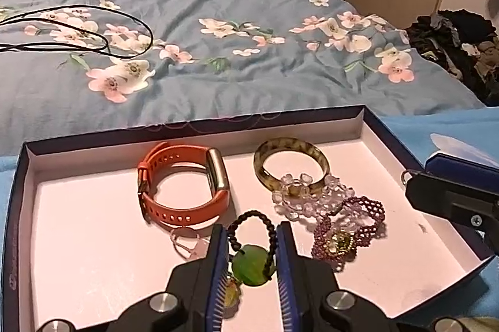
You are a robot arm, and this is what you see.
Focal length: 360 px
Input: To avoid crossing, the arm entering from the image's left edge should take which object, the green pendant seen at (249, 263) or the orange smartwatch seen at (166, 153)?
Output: The orange smartwatch.
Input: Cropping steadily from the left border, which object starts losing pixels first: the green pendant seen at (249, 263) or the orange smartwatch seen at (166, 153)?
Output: The orange smartwatch.
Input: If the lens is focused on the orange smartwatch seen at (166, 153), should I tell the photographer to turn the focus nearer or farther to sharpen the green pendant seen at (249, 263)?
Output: Nearer.
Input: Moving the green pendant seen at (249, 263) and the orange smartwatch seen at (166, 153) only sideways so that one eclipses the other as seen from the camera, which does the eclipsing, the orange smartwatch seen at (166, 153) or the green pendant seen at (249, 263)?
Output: The green pendant.
